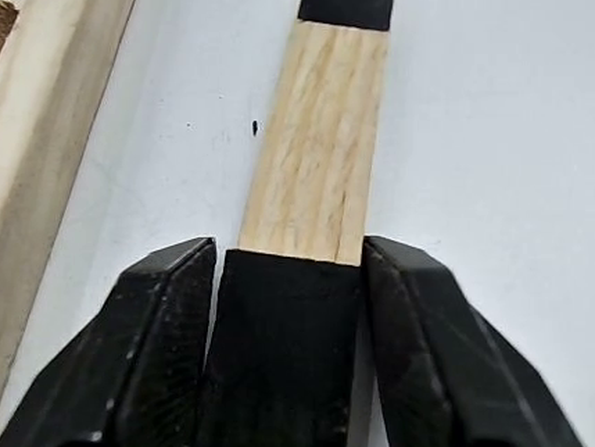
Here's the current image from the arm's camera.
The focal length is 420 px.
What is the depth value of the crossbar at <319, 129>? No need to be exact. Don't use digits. One hundred four millimetres
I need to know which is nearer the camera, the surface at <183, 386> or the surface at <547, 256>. The surface at <183, 386>
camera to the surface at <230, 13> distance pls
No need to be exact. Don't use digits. One hundred thirty-seven millimetres
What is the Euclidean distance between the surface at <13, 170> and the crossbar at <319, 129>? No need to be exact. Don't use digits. Sixty-eight millimetres
